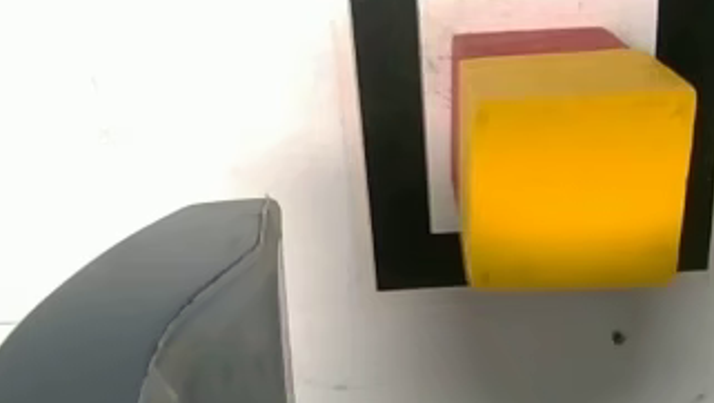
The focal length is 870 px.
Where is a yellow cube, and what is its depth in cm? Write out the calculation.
Position in the image: (574, 143)
Endpoints: (463, 169), (688, 169)
Span in the image = 688 - 463 = 225 px
True span: about 4.2 cm
Distance = focal length * true span / span in the image = 870 * 4.2 / 225 = 16.2 cm
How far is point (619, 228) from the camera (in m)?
0.168
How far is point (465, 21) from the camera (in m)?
0.232
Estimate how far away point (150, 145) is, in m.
0.260
